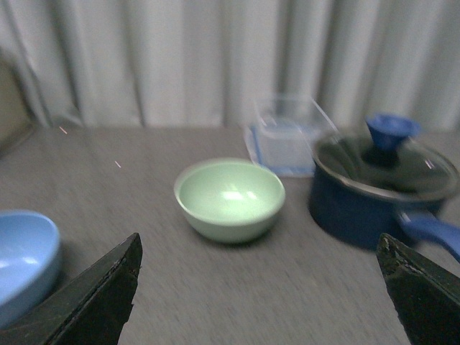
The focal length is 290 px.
Relative to the gripper, how far over to the left or right is the blue bowl at column 29, row 235? Roughly is fine. Say it as you would aloud.
left by twenty-six centimetres
How far in front of the end effector tip, along its axis, is the blue bowl at column 29, row 235? Roughly is fine. Say it as you would aloud.
nineteen centimetres
